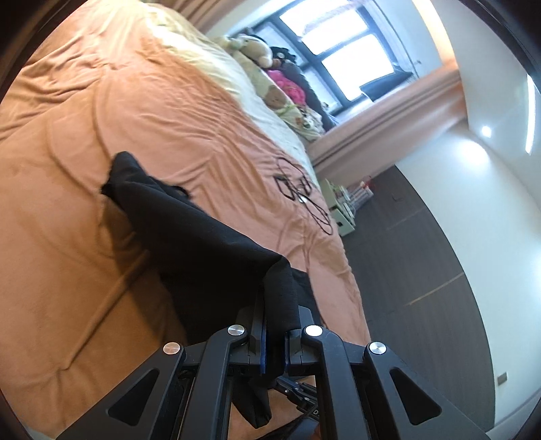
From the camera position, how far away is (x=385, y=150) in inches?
63.29

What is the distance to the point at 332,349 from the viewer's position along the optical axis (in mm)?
64

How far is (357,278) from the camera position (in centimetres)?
167.0

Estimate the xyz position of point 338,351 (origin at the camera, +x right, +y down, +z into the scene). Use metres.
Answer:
(0.024, 0.042, 0.063)

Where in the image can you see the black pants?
[189, 230]

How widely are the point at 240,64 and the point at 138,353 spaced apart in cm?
156.3

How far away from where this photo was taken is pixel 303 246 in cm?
63.5

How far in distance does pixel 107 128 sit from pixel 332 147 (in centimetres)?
163.5

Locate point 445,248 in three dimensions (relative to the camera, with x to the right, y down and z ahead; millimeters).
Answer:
(1375, 115, 1203)

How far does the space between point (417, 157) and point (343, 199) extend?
102.6 cm

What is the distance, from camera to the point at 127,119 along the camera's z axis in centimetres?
28.7

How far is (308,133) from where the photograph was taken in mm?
1571

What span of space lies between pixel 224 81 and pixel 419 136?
180.4cm

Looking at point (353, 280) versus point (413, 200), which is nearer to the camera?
point (353, 280)

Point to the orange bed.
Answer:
(84, 135)

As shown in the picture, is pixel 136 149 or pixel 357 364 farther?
pixel 136 149

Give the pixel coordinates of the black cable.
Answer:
(304,193)

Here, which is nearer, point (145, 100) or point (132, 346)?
point (132, 346)

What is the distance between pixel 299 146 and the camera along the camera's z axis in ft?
4.43

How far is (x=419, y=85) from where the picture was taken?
103.9cm
